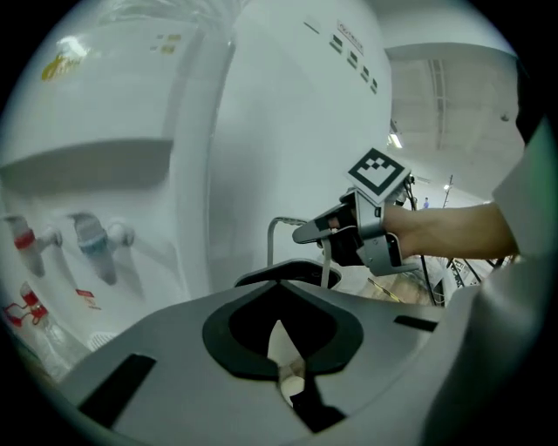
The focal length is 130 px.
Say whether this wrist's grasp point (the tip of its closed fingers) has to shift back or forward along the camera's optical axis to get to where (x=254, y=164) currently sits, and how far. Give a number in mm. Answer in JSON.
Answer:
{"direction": "forward", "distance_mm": 244}

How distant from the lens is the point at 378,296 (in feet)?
2.541

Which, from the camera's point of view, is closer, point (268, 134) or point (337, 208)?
point (337, 208)

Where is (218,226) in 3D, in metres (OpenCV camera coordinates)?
(-0.177, 0.019, 0.368)

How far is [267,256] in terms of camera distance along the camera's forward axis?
0.507 metres

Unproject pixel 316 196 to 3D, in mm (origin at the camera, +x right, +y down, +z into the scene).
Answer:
(160, -101, 531)

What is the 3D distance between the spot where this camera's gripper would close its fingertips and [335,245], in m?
0.119

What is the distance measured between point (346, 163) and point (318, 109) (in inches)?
11.18

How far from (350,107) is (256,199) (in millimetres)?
605

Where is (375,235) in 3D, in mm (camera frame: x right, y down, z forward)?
(117, 18, 138)

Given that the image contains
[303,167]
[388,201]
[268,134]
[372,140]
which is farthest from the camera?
[372,140]

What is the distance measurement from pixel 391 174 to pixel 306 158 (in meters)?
0.355

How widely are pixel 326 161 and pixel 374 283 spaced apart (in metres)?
1.060

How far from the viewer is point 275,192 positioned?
42.4cm

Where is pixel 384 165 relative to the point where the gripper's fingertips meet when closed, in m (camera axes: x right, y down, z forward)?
(0.124, -0.121, 0.020)

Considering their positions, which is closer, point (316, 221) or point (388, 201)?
point (388, 201)

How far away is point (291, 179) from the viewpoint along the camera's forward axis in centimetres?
43.7

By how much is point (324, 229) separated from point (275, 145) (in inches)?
12.04

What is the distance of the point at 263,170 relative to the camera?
1.230ft

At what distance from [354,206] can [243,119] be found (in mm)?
338

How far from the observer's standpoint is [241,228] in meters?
0.408

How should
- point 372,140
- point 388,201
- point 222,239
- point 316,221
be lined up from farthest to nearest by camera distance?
point 372,140 > point 222,239 > point 316,221 > point 388,201

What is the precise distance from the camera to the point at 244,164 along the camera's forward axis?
34.0cm

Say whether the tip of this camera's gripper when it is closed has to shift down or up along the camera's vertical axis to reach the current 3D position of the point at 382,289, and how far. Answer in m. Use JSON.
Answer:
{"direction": "down", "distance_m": 0.516}

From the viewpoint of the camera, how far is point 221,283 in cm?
44.2

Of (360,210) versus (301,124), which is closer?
(360,210)

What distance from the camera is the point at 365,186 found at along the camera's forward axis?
0.139 m
